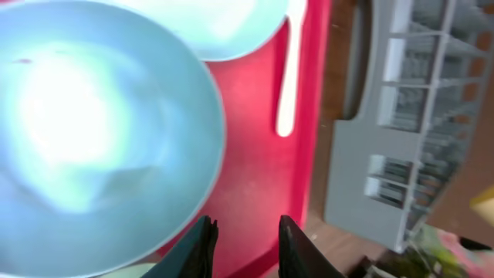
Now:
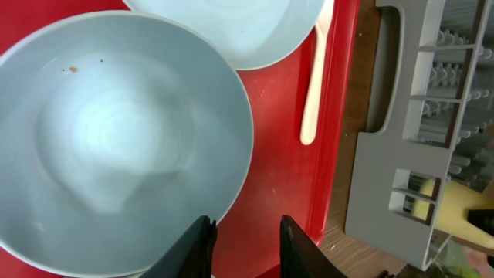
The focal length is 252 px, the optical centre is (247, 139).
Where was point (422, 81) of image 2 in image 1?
[395, 68]
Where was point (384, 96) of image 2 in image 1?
[359, 85]
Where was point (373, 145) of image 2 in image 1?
[350, 134]
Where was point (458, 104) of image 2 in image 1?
[427, 89]
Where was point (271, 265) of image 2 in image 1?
[252, 257]
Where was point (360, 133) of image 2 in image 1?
[336, 121]
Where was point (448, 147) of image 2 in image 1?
[419, 131]
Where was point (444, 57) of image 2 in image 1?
[414, 46]
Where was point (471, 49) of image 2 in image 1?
[438, 36]
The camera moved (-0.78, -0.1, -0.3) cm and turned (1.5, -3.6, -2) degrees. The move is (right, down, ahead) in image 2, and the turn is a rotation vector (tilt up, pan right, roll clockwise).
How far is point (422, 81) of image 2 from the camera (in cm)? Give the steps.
Match in image 1: (395, 68)
Lens distortion: small
With the camera's turn undone = (395, 68) rotated by (-1.5, 3.6, 2) degrees = (418, 78)
Shift in x = 418 - 422 = -4 px, too small to triangulate
Depth ≈ 27.7 cm
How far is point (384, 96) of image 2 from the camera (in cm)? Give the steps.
Match in image 1: (359, 85)
Lens distortion: small
With the camera's turn undone = (359, 85) rotated by (-1.5, 3.6, 2) degrees = (380, 95)
Shift in x = 380 - 384 = -4 px, too small to triangulate
Depth ≈ 31.2 cm
